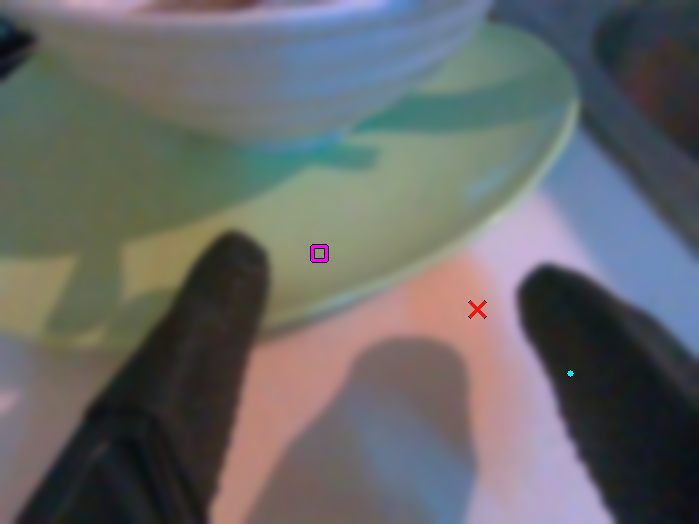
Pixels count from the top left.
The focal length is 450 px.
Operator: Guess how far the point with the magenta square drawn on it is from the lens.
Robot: 13.8 cm.
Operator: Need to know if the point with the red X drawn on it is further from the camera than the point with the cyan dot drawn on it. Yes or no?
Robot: Yes.
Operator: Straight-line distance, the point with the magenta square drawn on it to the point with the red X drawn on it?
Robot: 5.1 cm.
